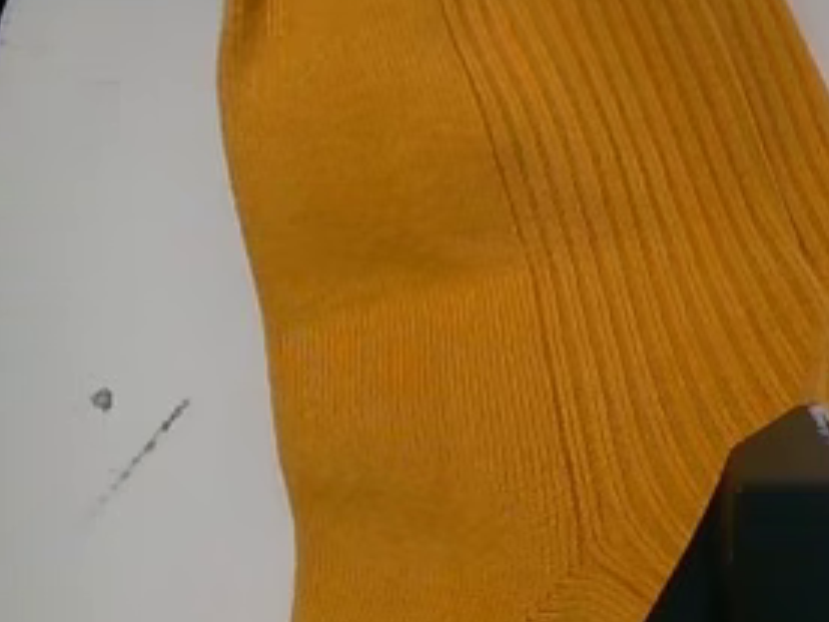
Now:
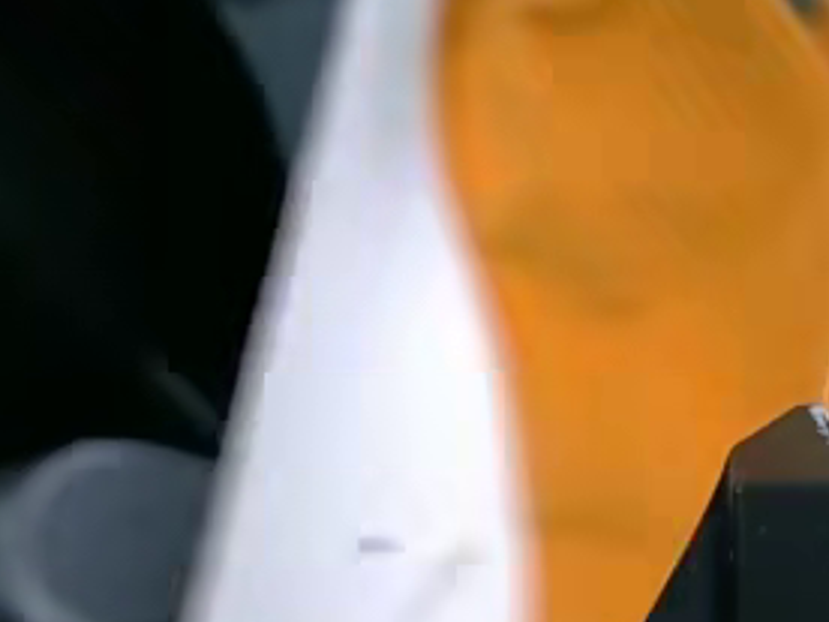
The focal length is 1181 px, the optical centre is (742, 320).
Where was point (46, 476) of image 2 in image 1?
out of view
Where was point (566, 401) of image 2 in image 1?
[307, 238]
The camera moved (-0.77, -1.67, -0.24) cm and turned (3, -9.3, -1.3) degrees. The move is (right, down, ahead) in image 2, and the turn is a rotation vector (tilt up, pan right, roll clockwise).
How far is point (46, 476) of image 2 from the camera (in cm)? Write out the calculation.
In image 1: out of view, so can't triangulate
Depth ≈ 33.6 cm
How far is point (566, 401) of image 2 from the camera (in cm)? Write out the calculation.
In image 1: (307, 238)
Lens distortion: small
Without the rotation = (307, 238) rotated by (-3, 9.3, 1.3) degrees = (516, 295)
Parallax in y = 295 - 401 = -106 px
Pixels from centre = 295 - 320 = -25 px
Depth = (focal length × move down - pixels from centre × move ahead) / parallax = (1181 × (-1.67) - (-25) × (-0.24)) / (-106) = (-1972.27 - 6) / (-106) = -1978.27 / (-106) = 18.7 cm
